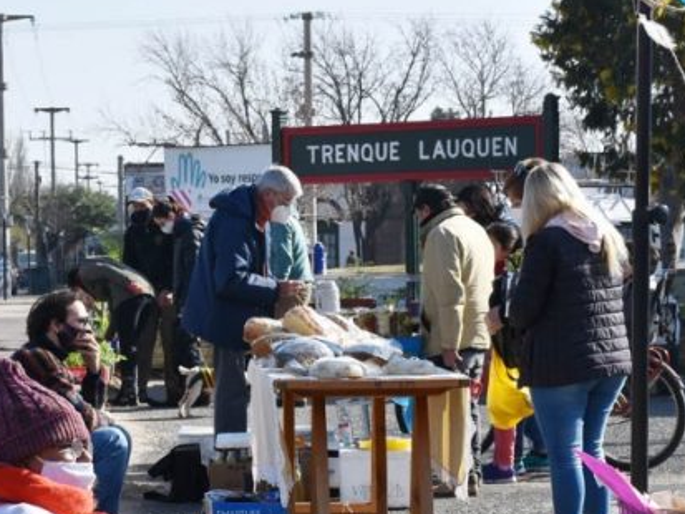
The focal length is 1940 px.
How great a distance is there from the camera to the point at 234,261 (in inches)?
412

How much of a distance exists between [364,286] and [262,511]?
11508mm

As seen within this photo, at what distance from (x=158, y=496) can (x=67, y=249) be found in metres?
53.8

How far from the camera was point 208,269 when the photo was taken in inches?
415

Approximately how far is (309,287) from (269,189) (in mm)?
1455

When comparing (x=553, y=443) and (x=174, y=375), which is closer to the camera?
(x=553, y=443)

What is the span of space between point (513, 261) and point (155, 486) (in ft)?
9.64

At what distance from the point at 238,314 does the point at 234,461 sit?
0.84 meters

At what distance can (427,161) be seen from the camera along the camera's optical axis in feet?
50.9

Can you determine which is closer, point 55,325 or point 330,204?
point 55,325

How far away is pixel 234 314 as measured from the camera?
10.6 meters

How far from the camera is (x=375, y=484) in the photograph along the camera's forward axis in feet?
30.5

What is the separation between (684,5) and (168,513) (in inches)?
248

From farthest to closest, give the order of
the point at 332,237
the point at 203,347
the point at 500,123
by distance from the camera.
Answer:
the point at 332,237 > the point at 203,347 > the point at 500,123

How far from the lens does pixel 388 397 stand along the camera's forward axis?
8.66 m

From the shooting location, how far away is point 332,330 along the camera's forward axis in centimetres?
999

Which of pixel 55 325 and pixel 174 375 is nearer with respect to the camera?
pixel 55 325

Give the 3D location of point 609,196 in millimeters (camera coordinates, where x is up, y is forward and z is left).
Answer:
(1211, 39940, -5383)

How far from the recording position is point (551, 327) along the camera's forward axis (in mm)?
8165

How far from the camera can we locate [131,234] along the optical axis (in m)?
18.3

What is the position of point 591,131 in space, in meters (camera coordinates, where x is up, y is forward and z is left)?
(1.89, 30.04, -3.77)

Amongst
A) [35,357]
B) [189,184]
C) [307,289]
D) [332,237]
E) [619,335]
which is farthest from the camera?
[332,237]

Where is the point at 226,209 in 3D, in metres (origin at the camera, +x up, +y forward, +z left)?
(0.26, 10.53, 0.63)
